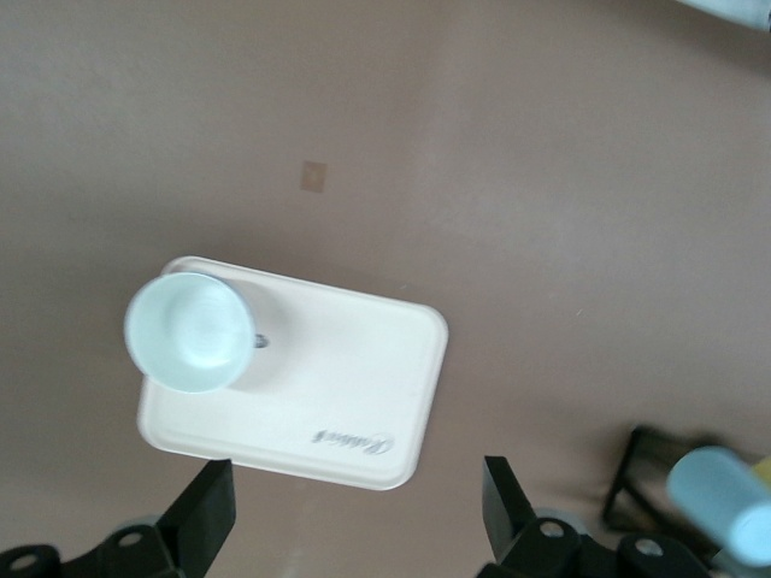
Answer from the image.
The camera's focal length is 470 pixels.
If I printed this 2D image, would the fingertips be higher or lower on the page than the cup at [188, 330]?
In the 2D image, the fingertips appear lower than the cup at [188, 330].
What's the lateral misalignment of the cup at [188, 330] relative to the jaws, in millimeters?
Should be 197 millimeters to the left.
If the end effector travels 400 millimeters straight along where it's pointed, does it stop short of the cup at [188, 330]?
No
